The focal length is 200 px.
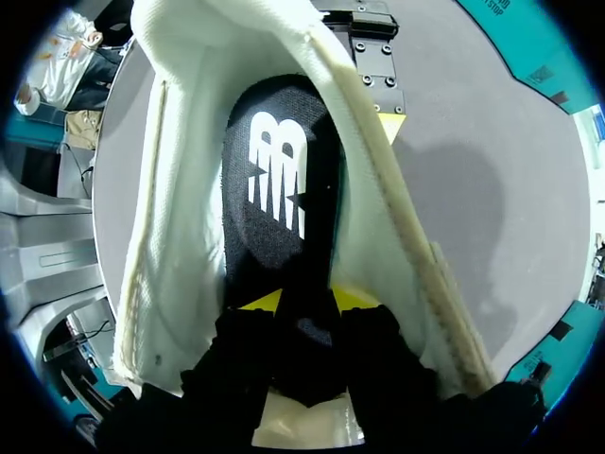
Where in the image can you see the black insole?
(279, 189)

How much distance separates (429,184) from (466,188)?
3.5 cm

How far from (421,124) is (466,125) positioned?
4.7cm

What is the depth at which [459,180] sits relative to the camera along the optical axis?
0.115 meters

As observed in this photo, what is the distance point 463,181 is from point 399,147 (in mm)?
58

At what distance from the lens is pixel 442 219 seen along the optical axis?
118 millimetres

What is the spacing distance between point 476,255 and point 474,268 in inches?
0.40

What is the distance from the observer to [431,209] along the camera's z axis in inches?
4.70

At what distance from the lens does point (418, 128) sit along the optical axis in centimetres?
11.8

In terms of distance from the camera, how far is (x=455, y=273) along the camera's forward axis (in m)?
0.118

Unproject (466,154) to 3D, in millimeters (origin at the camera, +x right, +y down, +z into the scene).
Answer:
(123, -49, 113)

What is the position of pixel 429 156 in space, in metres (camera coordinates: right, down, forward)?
(0.087, -0.043, 0.118)

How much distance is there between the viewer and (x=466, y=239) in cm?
11.5

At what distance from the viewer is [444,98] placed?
112 millimetres

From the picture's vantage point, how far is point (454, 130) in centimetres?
11.3
